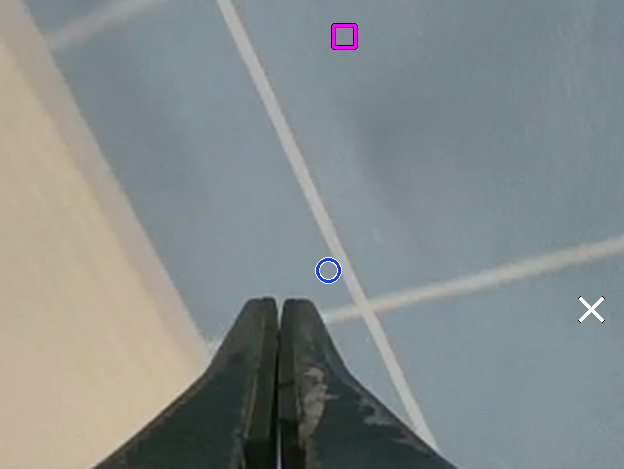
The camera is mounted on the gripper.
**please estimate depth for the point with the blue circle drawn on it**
~198 mm.

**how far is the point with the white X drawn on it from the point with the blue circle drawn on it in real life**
~57 mm.

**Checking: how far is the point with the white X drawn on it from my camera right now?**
~184 mm.

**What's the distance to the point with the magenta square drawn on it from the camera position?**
~173 mm.

